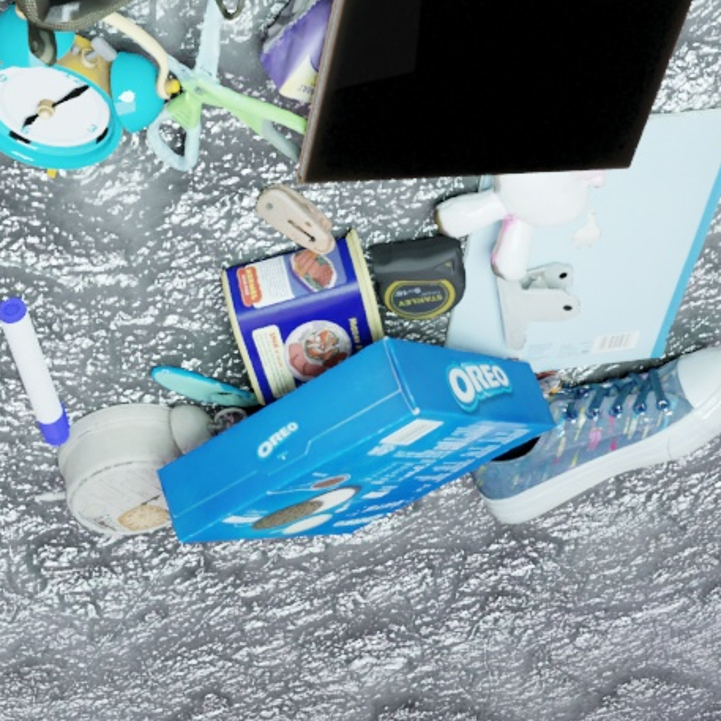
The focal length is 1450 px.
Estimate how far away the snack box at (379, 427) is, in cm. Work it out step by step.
Edges: (179, 540), (523, 361)
True span ≈ 27.0 cm
Span in pixels = √((523 - 179)² + (540 - 361)²) = 388 px
Distance from the camera = focal length × true span / span in pixels = 1450 × 27.0 / 388 = 100.9 cm
